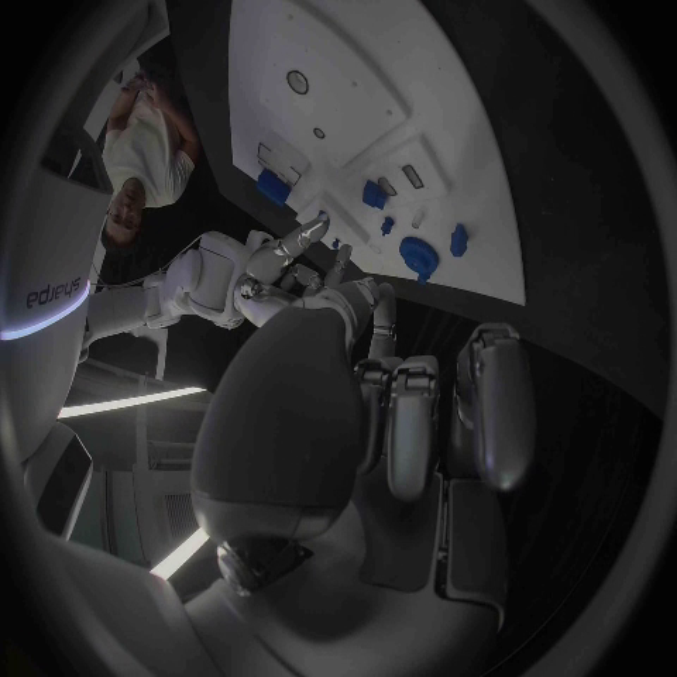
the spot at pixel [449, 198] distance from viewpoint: 14.4 centimetres
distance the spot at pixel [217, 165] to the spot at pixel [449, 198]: 48.2 centimetres
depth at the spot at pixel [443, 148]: 10.6 centimetres
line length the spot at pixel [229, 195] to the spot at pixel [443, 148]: 62.5 centimetres
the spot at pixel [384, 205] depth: 18.7 centimetres
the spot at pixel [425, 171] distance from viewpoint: 12.7 centimetres
